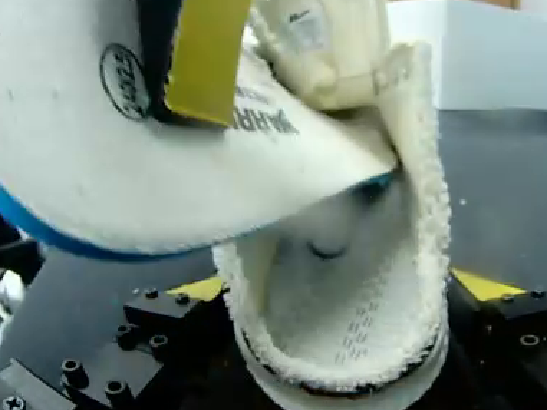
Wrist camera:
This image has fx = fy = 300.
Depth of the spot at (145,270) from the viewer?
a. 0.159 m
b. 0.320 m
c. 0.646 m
a
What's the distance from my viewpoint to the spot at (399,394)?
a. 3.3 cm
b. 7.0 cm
b
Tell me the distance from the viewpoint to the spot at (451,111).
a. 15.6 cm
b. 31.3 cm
b
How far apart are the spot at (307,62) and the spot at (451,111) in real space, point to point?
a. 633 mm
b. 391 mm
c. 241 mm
c
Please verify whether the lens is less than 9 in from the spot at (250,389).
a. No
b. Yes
b
